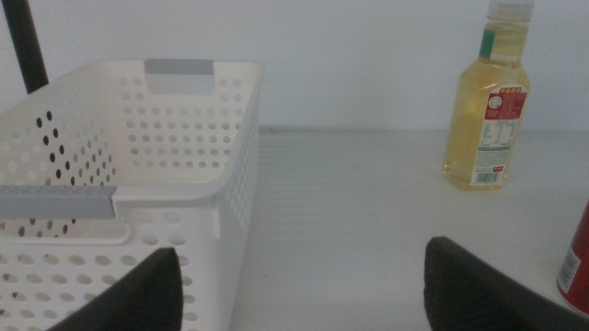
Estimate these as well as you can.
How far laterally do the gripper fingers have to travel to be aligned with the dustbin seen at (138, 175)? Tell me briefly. Something like 183 millimeters to the left.
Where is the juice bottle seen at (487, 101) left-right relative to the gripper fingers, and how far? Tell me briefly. Roughly 194 millimeters to the right.
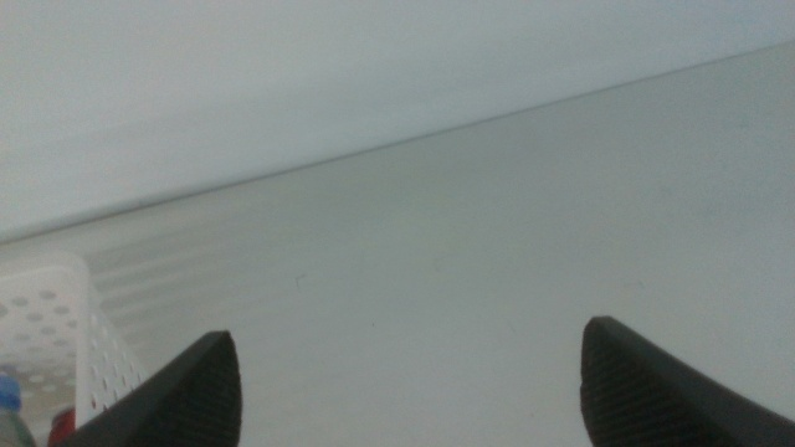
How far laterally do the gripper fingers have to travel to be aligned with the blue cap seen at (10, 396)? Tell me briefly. Something like 238 millimeters to the left.
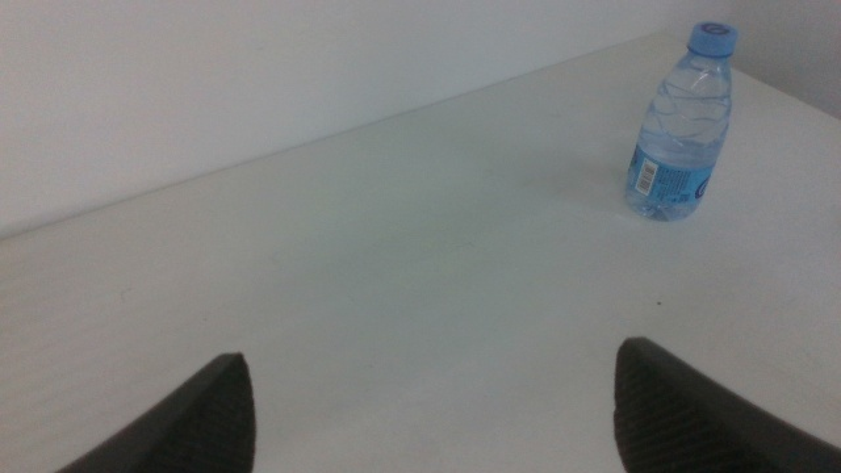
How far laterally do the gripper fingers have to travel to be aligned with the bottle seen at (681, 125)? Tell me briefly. Something like 199 millimeters to the right.
